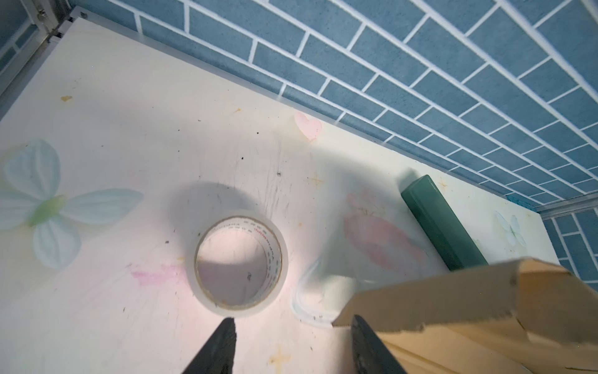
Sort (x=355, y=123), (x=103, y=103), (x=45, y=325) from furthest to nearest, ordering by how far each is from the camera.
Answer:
1. (x=355, y=123)
2. (x=103, y=103)
3. (x=45, y=325)

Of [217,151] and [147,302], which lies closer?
[147,302]

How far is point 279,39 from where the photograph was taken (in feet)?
0.994

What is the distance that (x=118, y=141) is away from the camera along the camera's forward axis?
230 mm

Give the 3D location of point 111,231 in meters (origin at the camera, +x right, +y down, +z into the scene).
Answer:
(-0.174, 0.024, 0.203)

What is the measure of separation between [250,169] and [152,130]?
12.2 cm

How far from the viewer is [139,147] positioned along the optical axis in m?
0.237

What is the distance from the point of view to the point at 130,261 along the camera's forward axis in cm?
20.1

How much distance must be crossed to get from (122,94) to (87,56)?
57 mm

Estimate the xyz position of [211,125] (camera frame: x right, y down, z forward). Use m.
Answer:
(-0.107, -0.099, 0.283)

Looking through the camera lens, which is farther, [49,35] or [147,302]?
[49,35]

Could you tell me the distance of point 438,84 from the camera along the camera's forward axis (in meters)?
0.341

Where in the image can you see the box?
[453,308]

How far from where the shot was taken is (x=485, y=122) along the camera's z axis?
399 mm

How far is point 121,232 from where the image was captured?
20.6cm

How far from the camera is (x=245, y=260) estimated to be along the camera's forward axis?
241 mm

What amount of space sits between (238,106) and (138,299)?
25.4 cm

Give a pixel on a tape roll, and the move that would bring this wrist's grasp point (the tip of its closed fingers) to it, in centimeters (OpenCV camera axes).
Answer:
[278, 259], offset (-1.2, 0.2, 12.3)

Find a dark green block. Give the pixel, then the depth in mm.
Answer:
[443, 227], 375 mm

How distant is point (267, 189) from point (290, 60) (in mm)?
199
